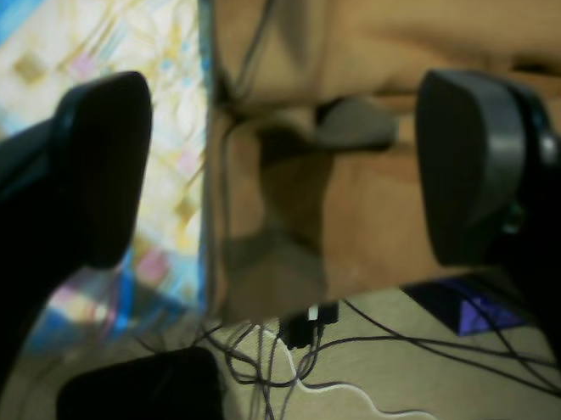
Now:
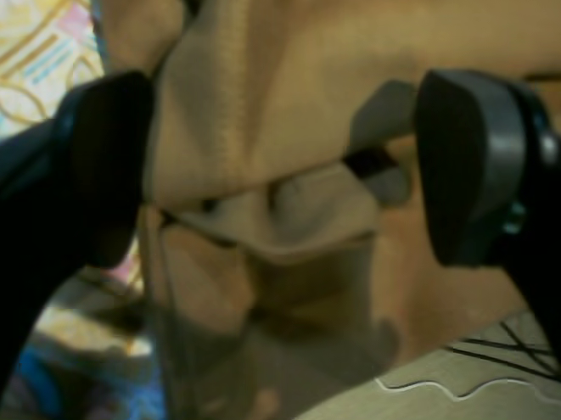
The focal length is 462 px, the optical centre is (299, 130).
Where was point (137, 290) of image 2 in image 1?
[204, 174]
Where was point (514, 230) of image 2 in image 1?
on the gripper
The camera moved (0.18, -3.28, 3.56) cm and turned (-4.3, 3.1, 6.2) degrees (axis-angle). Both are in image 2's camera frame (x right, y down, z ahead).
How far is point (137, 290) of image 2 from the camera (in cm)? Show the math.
In image 1: (204, 174)
Lens distortion: small
Without the rotation = (204, 174) rotated by (4.3, -3.1, -6.2) degrees = (182, 151)
Shift in y = 151 - 290 = -139 px
Pixels from centre = 151 - 130 = 21 px
Depth = (focal length × move down - pixels from centre × move ahead) / shift = (462 × (-3.28) - 21 × 3.56) / (-139) = (-1515.36 - 74.76) / (-139) = -1590.12 / (-139) = 11.4 cm
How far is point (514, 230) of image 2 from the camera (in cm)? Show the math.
In image 1: it moves with the camera, so can't triangulate
Estimated depth ≈ 7.9 cm
